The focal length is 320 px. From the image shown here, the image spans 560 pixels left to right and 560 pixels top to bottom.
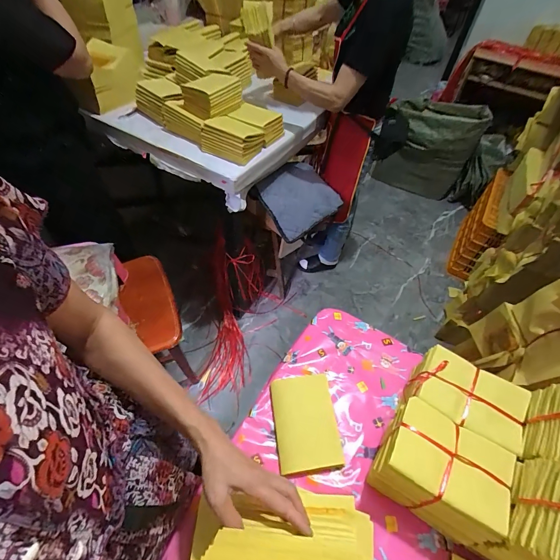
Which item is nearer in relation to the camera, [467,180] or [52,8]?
[52,8]

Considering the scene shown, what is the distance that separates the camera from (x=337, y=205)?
3.995 feet

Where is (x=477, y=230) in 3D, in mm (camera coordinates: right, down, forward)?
(1001, -252, 1614)

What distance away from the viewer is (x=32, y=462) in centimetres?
19.5

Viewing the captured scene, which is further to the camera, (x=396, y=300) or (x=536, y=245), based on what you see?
(x=396, y=300)

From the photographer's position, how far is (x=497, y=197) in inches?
65.63

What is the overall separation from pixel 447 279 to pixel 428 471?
155.8 cm

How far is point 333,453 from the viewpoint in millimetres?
553

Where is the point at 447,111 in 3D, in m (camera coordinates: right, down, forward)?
(0.912, -0.920, 1.733)

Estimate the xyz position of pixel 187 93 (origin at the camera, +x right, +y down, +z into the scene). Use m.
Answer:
(-0.295, -0.591, 1.009)

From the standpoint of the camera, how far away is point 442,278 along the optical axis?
181.4 centimetres

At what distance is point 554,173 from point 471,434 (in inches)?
49.23

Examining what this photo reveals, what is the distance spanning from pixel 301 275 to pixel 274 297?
0.660 feet

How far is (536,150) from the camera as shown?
1.54 meters

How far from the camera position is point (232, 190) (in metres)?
0.98

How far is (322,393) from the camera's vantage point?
61.3cm

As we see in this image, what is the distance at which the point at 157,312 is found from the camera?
1.16 meters

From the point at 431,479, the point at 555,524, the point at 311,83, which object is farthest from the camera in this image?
the point at 311,83

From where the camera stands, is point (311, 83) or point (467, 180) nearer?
point (311, 83)

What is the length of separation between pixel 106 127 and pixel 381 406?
1231 millimetres

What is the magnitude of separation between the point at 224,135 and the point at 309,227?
439 mm

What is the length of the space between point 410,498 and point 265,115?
1.07m

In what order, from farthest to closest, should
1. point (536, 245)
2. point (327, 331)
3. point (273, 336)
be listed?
1. point (273, 336)
2. point (536, 245)
3. point (327, 331)
